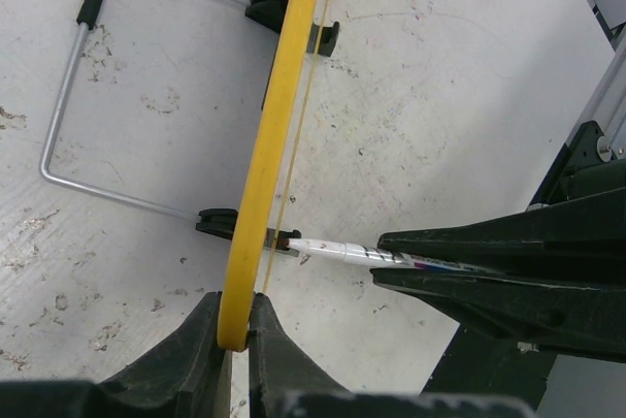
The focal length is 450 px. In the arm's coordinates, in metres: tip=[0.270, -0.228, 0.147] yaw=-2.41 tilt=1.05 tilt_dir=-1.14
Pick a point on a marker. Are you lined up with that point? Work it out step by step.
Marker: at (344, 252)
Spot straight below the gripper: (145, 299)
Gap right in the picture ≈ 0.074 m
Gap up in the picture ≈ 0.025 m
Picture right, in the arm's axes = (cos(yaw), sin(yaw)) = (cos(-2.41), sin(-2.41)) = (-0.744, -0.668)
Picture up, in the arm's axes = (-sin(yaw), cos(yaw)) = (0.668, -0.744)
Move = gap right × picture right + gap up × picture up = 0.074 × (-0.744, -0.668) + 0.025 × (0.668, -0.744) = (-0.038, -0.068) m
Target = tip + move = (0.270, -0.228) + (-0.038, -0.068) = (0.232, -0.296) m
Length of the move = √((-0.038)² + (-0.068)²) = 0.078 m
Lined up (within 0.02 m)? 0.078 ≥ 0.02, so no
